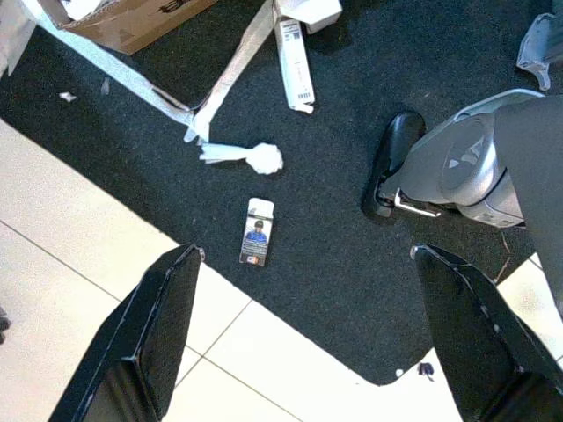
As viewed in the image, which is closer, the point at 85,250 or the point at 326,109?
the point at 326,109

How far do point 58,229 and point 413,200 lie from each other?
2.118 feet

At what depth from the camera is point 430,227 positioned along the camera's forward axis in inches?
25.72

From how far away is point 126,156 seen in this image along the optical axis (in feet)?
2.07

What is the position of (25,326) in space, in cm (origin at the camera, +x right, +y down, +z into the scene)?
(-54.9, 25.6, 73.1)

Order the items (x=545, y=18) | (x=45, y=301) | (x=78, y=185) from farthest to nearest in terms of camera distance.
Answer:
(x=45, y=301)
(x=78, y=185)
(x=545, y=18)

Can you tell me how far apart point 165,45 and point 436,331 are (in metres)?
0.61

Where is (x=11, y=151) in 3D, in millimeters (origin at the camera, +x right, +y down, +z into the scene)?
(-501, -98, 636)

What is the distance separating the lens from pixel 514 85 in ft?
1.95

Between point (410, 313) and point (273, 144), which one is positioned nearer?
point (273, 144)

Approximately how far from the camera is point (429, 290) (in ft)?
0.33

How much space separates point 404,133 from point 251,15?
1.034 ft

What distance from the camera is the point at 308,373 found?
73.5cm

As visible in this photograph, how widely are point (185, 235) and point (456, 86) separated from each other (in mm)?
549

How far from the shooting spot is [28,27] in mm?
579

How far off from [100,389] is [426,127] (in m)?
0.64

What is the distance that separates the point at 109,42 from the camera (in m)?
0.49

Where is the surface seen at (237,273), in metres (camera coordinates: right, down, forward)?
(-0.096, 0.132, 0.682)

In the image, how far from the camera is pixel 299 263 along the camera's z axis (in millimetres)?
673

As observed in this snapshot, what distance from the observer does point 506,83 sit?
592 mm

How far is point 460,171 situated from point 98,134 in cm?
59.2

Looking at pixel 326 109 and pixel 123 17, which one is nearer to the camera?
pixel 123 17

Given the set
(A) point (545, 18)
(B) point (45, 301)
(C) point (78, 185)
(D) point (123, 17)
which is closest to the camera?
(D) point (123, 17)
